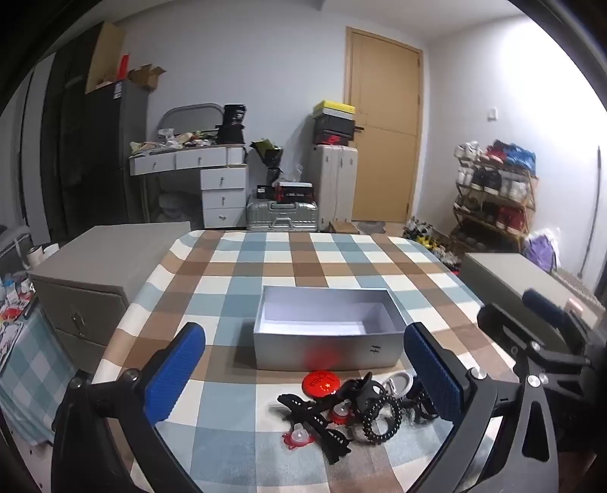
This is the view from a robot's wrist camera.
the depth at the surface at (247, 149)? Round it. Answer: 1.9 meters
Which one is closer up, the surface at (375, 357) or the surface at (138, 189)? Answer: the surface at (375, 357)
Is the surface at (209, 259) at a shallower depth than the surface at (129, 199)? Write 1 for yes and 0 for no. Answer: 1
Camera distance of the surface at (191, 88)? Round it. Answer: 1.5 meters
